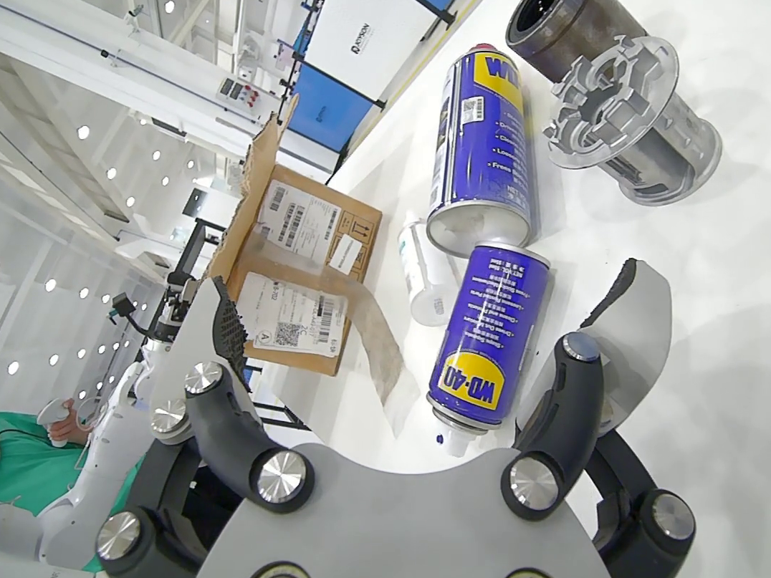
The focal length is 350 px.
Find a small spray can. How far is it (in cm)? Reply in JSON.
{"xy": [486, 330], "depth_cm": 17.9}
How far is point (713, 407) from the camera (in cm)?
11.3
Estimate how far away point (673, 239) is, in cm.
14.5
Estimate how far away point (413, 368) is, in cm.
29.3
